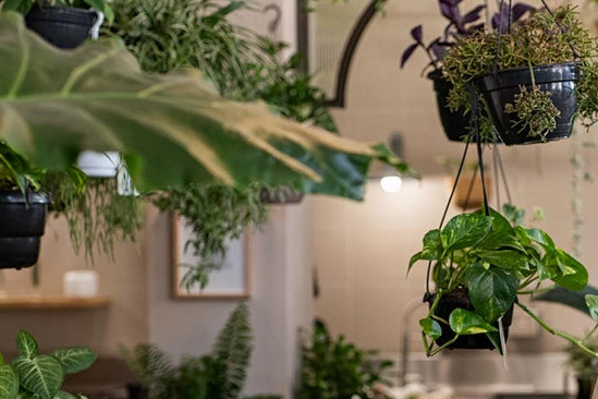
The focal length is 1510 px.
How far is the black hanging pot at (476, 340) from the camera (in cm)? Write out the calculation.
Opposite edges: (431, 313), (513, 313)
Real span ~ 15.8 cm
Span in pixels = 513 - 431 = 82 px
Depth = focal length * real span / span in pixels = 1510 * 15.8 / 82 = 291.0 cm
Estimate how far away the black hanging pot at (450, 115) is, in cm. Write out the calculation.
Opposite edges: (437, 73), (455, 142)
Real span ~ 15.8 cm
Span in pixels = sqrt((455 - 437)**2 + (142 - 73)**2) = 71 px
Depth = focal length * real span / span in pixels = 1510 * 15.8 / 71 = 336.0 cm
